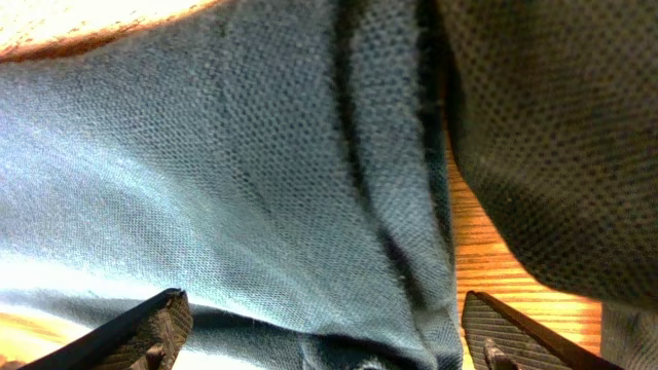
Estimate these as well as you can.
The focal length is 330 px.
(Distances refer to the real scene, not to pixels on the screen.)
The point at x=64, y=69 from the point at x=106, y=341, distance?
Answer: approximately 0.071 metres
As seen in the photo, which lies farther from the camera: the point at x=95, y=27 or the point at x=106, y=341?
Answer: the point at x=95, y=27
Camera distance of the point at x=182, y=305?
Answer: approximately 0.094 metres
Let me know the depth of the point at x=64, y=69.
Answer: approximately 0.088 metres
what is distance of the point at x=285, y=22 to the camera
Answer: approximately 0.061 metres
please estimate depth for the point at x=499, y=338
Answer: approximately 0.077 metres
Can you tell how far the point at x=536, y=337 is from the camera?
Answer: approximately 0.065 metres
